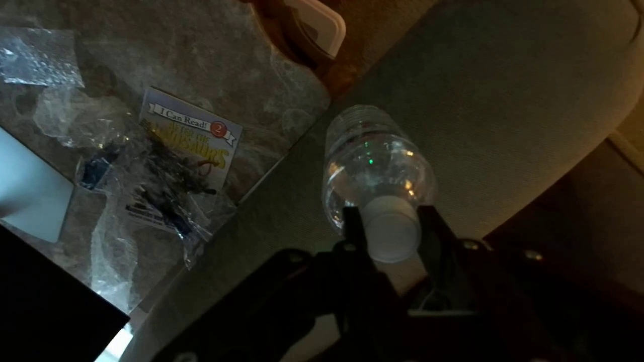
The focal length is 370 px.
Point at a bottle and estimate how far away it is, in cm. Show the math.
Position in the image: (379, 174)
Endpoints: (323, 180), (435, 188)
Apparent size = sqrt((435 - 323)^2 + (188 - 180)^2) = 112 px
Physical size: about 6.5 cm
Distance from the camera = focal length * physical size / apparent size = 370 * 6.5 / 112 = 21.5 cm
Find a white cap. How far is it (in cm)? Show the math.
Position in the image: (390, 216)
Endpoints: (385, 196), (398, 261)
Apparent size = sqrt((398 - 385)^2 + (261 - 196)^2) = 66 px
Physical size: about 3.0 cm
Distance from the camera = focal length * physical size / apparent size = 370 * 3.0 / 66 = 16.8 cm
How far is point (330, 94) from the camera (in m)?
0.551
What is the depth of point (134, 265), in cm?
68.0
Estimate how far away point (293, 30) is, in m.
0.662
